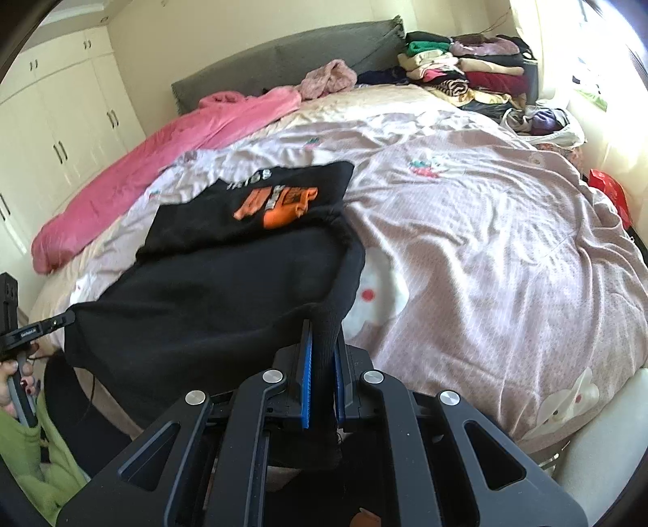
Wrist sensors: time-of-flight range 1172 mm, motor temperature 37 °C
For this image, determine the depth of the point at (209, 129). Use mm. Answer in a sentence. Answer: It's 890 mm away.
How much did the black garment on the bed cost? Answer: I can't tell what it cost from a photo.
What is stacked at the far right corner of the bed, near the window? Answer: A pile of folded clothes
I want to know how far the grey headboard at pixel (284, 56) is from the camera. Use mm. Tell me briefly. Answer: 1510 mm.
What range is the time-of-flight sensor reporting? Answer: 1172 mm
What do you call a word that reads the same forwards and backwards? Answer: A palindrome
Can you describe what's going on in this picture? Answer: A black gripper is reaching over a bed where a black garment with orange lettering lies on a pale patterned cover, with folded clothes stacked at the far corner and white cupboards to the left.
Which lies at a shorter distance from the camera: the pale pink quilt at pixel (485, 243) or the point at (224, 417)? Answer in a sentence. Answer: It looks like the point at (224, 417) is nearer.
